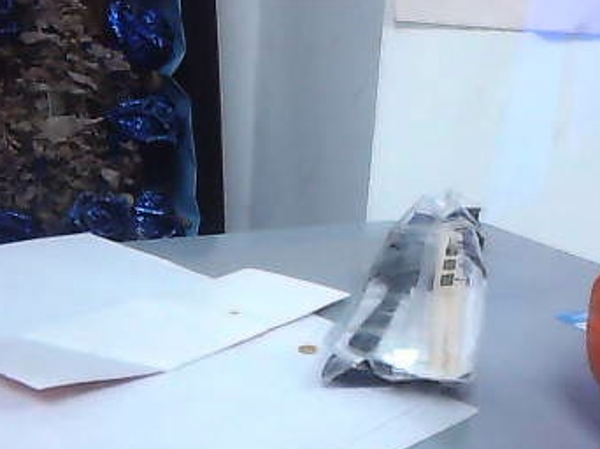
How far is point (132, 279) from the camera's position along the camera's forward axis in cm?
32.6

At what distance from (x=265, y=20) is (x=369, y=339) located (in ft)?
1.672

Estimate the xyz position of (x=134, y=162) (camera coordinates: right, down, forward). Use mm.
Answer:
(-111, -42, 552)

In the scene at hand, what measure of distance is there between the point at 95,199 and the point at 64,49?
0.332 feet

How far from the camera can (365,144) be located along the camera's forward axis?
59.9 centimetres

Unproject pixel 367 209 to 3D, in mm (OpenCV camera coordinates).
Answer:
(51, -11, 604)

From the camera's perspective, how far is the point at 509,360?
0.275m

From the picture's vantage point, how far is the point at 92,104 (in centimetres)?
54.9

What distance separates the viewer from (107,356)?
25.1 cm

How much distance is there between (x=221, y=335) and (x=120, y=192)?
0.962 feet

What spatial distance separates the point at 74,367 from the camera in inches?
9.38

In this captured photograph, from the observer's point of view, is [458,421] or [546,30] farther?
[546,30]

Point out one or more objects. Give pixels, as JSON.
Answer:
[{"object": "clear plastic packet", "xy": [409, 297]}]

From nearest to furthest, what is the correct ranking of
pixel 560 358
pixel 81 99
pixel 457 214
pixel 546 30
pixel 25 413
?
pixel 25 413
pixel 560 358
pixel 457 214
pixel 81 99
pixel 546 30

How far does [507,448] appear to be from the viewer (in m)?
0.215

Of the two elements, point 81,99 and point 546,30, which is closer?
point 81,99

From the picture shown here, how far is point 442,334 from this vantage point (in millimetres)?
264

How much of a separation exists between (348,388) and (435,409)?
0.027m
